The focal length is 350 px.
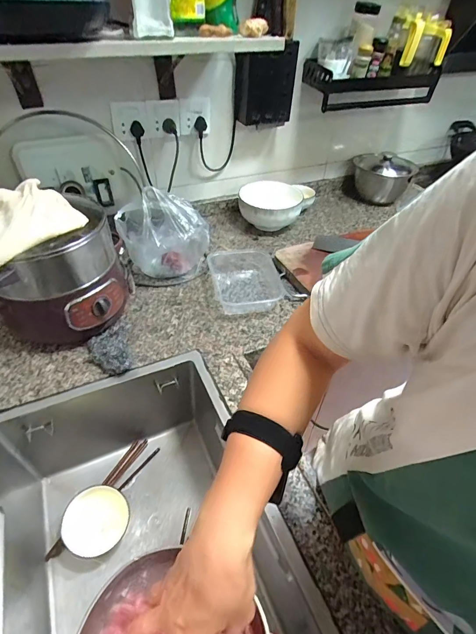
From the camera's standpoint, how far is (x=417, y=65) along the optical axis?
3.222 feet

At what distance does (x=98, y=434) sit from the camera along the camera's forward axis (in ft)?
2.50

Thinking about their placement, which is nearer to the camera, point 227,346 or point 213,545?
point 213,545

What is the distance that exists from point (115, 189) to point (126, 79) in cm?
25.9

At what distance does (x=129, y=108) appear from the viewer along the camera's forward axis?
2.909 ft

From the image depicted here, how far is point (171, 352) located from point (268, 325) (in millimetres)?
218

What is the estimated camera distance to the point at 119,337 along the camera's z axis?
0.70m

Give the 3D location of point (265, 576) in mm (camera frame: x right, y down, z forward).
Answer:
(47, 442, 590)

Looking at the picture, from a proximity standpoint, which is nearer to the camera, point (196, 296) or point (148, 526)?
point (148, 526)

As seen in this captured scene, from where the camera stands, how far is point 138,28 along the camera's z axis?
55.7cm

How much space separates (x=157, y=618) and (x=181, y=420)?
0.54 metres

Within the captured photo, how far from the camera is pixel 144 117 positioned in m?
0.90

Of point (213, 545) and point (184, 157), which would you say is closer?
point (213, 545)

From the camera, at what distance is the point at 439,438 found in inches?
9.31

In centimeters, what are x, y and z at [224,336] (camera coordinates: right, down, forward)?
(-2.8, 4.2, 73.8)

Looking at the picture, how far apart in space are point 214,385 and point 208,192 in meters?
0.70

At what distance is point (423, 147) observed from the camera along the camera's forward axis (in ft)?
4.52

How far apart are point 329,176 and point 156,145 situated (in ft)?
2.11

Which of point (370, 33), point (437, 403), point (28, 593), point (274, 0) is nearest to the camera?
point (437, 403)

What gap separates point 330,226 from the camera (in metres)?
1.12

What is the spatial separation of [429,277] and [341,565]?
412 mm

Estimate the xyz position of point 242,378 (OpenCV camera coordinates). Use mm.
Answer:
(8, 116, 658)

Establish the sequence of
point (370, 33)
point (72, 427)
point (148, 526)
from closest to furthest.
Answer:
1. point (148, 526)
2. point (72, 427)
3. point (370, 33)
